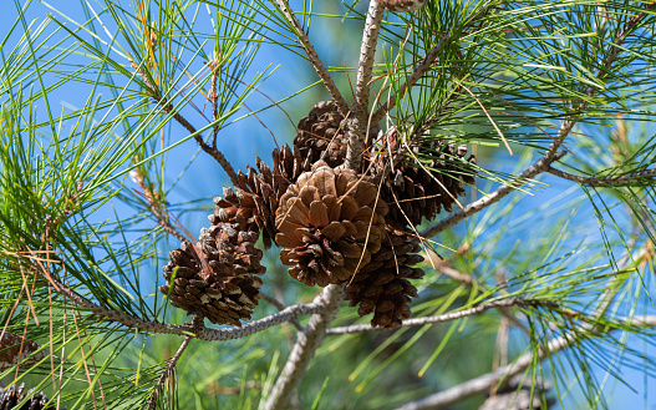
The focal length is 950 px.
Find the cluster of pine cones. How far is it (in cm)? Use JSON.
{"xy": [320, 223], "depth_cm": 49.1}
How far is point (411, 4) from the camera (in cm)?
44.2
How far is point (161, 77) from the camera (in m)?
0.572
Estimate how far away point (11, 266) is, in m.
0.492
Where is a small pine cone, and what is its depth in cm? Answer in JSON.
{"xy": [329, 224], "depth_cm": 48.9}
